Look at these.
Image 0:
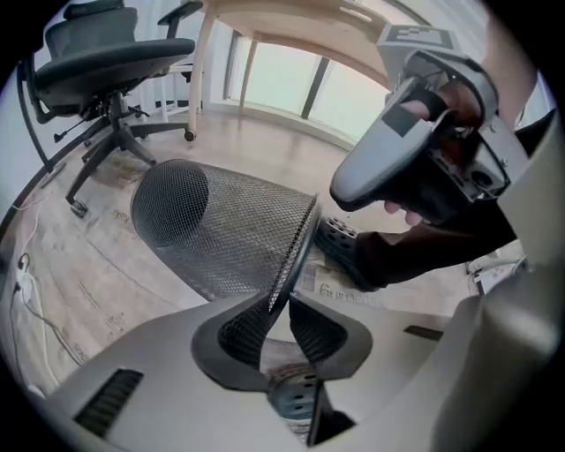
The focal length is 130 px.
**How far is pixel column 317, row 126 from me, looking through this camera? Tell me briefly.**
I'd say 1.040 metres.

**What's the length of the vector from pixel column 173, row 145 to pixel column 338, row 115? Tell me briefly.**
Approximately 1.507 metres.

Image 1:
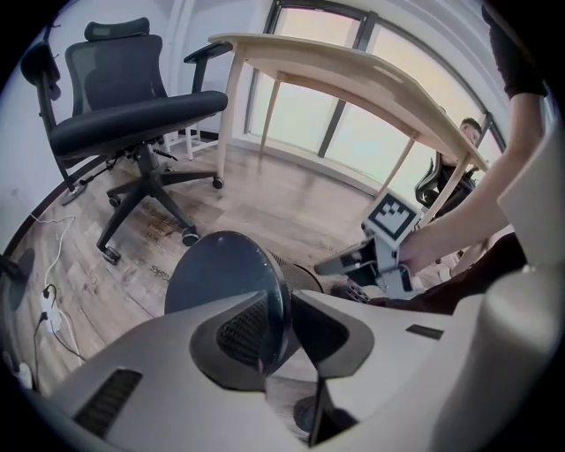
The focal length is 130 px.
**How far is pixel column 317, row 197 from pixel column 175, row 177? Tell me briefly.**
Somewhere around 0.840 metres.

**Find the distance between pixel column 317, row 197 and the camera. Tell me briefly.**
Pixel column 317, row 197 sits about 0.888 metres away.

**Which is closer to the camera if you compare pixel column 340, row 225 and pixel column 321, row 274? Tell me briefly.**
Pixel column 321, row 274, I think.

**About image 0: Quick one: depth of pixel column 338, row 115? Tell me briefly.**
Close to 1.089 metres.

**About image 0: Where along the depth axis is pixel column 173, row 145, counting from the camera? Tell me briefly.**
Estimated at 0.521 metres.

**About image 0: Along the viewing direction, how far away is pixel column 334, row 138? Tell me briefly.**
About 1.029 metres from the camera.

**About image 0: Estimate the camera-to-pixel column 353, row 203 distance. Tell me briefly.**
It's roughly 0.083 metres from the lens.

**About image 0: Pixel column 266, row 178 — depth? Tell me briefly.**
Roughly 0.513 metres from the viewpoint.

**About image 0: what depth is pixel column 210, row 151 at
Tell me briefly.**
That's 0.546 metres.

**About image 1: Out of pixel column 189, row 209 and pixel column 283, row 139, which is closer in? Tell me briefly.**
Pixel column 189, row 209.

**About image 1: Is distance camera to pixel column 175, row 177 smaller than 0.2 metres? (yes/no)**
no

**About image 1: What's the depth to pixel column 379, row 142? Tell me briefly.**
It's roughly 1.078 metres from the lens.

